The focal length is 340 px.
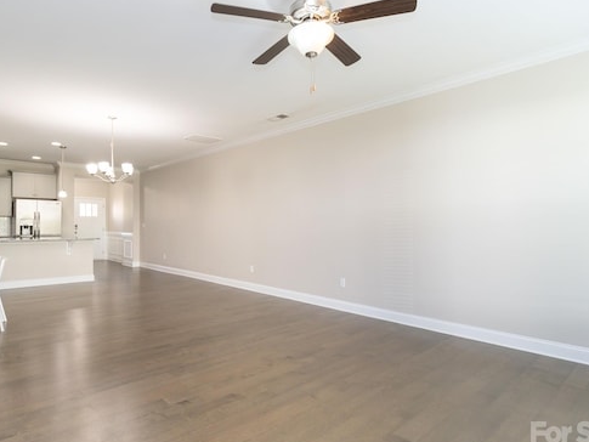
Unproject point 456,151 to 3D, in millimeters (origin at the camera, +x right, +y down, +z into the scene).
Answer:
(1809, -781, 4094)

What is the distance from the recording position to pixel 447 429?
2176 millimetres

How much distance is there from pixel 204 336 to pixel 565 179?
12.9 feet

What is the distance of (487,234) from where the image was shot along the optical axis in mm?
3878

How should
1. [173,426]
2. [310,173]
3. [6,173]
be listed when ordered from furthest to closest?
[6,173] > [310,173] > [173,426]

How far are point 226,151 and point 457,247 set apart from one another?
15.4 feet

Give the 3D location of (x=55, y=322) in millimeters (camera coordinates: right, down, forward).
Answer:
(-3017, 1279, 4045)

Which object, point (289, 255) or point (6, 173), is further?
point (6, 173)

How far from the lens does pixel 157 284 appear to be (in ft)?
22.3

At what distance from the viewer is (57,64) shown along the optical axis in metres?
3.34

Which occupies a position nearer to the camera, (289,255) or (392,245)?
(392,245)

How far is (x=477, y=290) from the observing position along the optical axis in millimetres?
3933

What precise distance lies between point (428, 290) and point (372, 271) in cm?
74

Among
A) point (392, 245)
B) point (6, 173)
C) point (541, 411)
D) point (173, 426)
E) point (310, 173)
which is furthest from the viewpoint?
point (6, 173)

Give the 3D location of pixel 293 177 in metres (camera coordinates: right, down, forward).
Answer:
(-0.04, -0.71, 5.77)

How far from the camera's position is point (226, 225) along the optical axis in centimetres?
695

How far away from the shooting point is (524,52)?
3561 mm

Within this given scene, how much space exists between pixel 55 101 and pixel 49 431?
401 centimetres

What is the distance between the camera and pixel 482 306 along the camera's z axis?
390cm

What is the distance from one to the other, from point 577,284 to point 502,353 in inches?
36.4

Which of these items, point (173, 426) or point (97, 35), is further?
point (97, 35)

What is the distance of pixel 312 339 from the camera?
12.3ft

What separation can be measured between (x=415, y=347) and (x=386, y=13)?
3.00m
